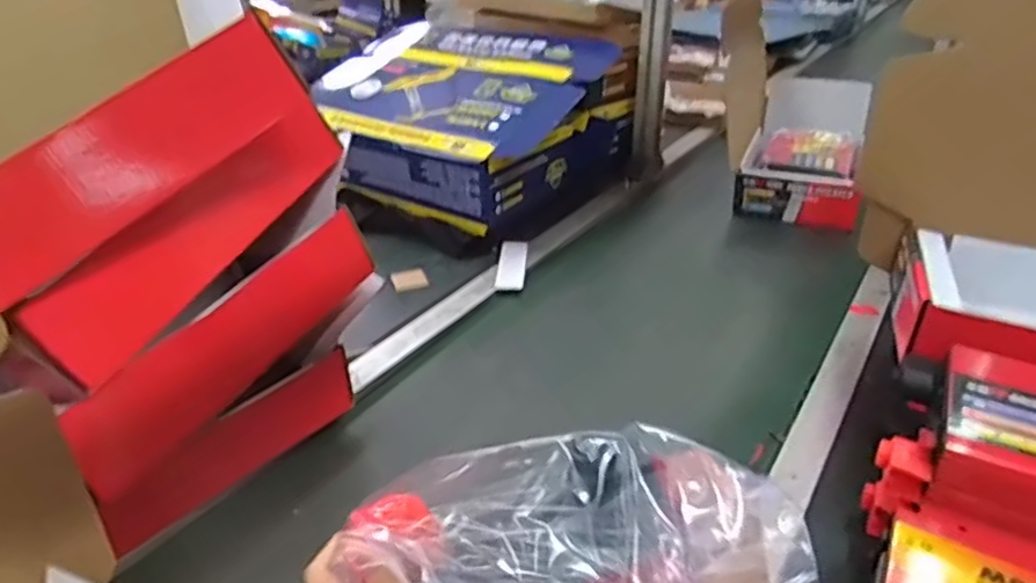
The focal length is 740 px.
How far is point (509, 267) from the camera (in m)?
1.032
